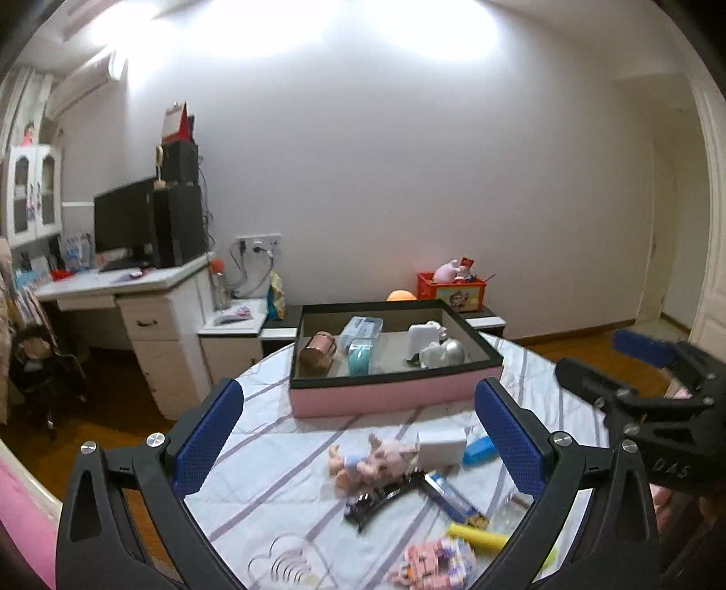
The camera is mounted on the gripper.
Work out how far the copper cup near (318, 354) is from the camera's viewpoint. Tell me briefly.
I'd estimate 39.1 centimeters.

Along the camera's optical axis, how much farther is the pink tray near (395, 400) than the pig doll near (377, 459)? Tell me briefly.
Depth difference is 10.2 centimeters.

Range to the black clip near (386, 497)? Tell me briefly.
About 20.5 centimeters.

what depth is point (221, 162) at
Tell me briefly.
The depth is 121.3 centimeters.

In this picture, how far from the camera is point (120, 367)? Tell me briefly.
It's about 142.3 centimeters away.

From the camera, how far is point (122, 208)? Tell me briefly.
Somewhere near 105.9 centimeters.

